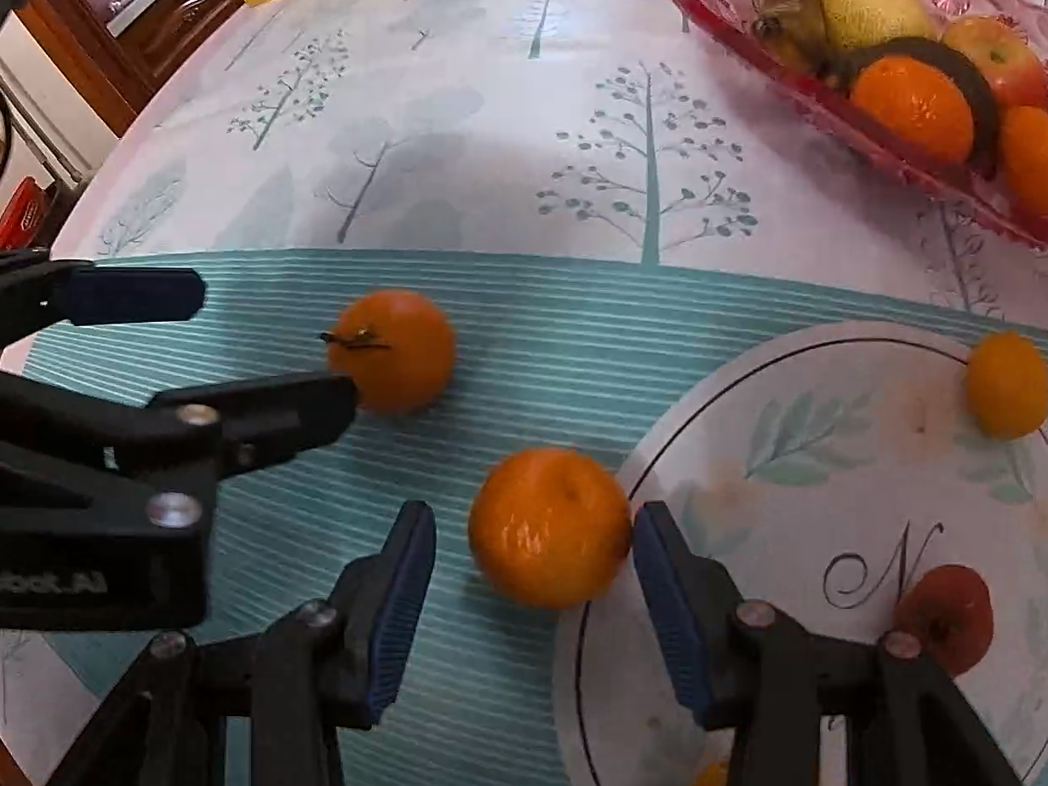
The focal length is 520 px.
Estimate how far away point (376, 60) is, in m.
0.27
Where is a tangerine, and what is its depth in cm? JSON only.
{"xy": [910, 96], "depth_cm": 10.9}
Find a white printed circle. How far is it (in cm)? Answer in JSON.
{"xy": [834, 450], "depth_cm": 13.9}
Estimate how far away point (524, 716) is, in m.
0.12
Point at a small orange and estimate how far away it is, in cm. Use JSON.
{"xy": [551, 530], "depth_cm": 11.1}
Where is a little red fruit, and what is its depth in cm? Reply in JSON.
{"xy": [947, 611], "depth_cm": 9.1}
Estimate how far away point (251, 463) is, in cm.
9.1
